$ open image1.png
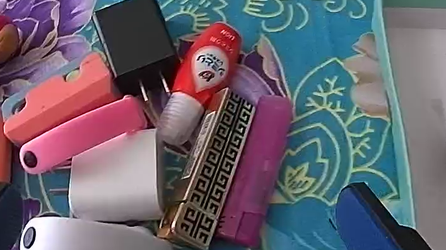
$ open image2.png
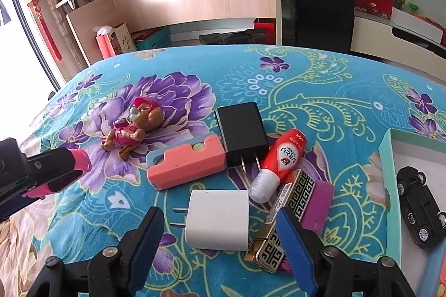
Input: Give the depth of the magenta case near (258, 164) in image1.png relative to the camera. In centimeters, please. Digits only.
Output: 17.8
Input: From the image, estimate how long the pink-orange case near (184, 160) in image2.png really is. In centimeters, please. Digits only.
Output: 6.8
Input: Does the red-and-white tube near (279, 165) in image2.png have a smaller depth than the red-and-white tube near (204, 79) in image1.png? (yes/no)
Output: Yes.
